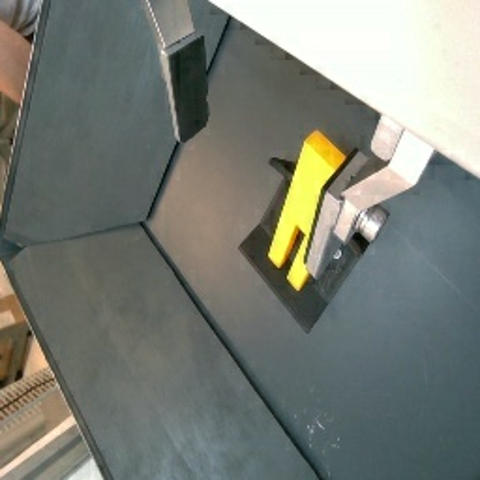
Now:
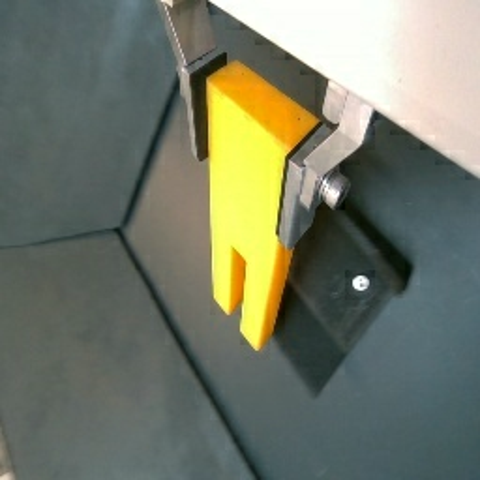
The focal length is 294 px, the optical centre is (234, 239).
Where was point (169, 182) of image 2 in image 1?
[188, 184]
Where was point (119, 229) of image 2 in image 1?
[142, 223]
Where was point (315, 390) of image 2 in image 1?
[307, 329]
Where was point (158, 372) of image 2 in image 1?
[185, 332]
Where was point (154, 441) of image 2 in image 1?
[187, 382]
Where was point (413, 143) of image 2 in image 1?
[369, 158]
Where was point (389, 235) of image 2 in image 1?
hidden
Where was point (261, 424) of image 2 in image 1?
[267, 362]
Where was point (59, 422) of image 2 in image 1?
[110, 375]
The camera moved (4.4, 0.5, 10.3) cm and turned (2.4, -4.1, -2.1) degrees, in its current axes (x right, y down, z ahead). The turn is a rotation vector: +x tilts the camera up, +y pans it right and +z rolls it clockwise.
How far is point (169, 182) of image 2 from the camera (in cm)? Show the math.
Same point in image 1: (188, 184)
Lens distortion: small, but non-square pixels can throw off triangulation
Depth ≈ 36.8 cm
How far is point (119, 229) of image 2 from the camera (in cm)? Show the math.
Same point in image 1: (142, 223)
Lens distortion: small
Corrected for the turn = (142, 223) rotated by (-2.4, 4.1, 2.1) degrees = (165, 233)
Shift in x = 165 - 119 = 46 px
Pixels from centre = 165 - 234 = -69 px
Depth = (focal length * move right - pixels from centre * move ahead) / shift = (294 * 4.4 - (-69) * 10.3) / 46 = (1293.6 - (-710.7)) / 46 = 2004.3 / 46 = 43.6 cm
